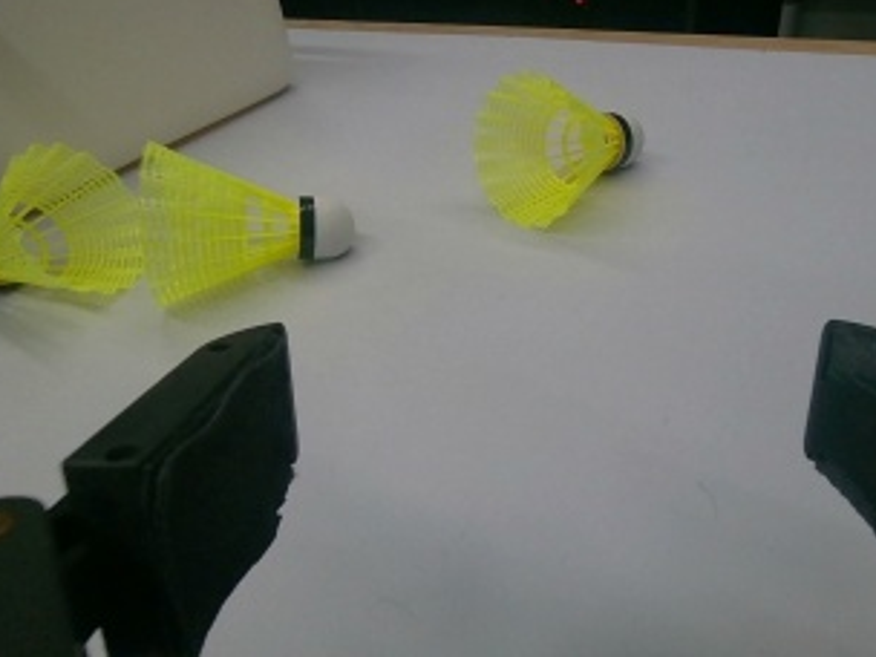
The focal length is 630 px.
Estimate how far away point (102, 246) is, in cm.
27.0
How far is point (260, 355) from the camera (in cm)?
7.9
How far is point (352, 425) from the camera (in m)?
0.196
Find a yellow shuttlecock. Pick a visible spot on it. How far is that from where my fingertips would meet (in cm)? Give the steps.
Where the fingertips would meet: pixel (547, 347), depth ≈ 11.2 cm
Yellow shuttlecock: pixel (551, 145), depth ≈ 30.1 cm
Forward = object depth - fingertip depth = 30.1 - 11.2 = 18.9 cm
Right of the fingertips ≈ 1.7 cm
Down from the fingertips ≈ -8.6 cm
Distance = sqrt(forward^2 + right^2 + down^2) = sqrt(18.9^2 + 1.7^2 + (-8.6)^2) = 20.8 cm
